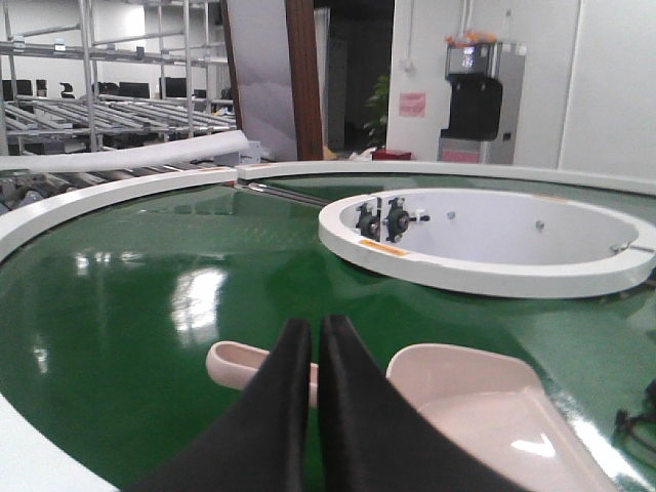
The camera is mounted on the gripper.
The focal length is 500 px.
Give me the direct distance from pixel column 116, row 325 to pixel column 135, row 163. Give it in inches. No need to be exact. ~49 inches
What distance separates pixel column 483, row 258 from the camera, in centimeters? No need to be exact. ~119 centimeters
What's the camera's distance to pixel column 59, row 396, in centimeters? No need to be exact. ~43 centimeters
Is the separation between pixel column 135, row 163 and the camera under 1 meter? Nope
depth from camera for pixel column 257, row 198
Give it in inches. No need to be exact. ~50 inches
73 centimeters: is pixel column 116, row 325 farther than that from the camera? Nope
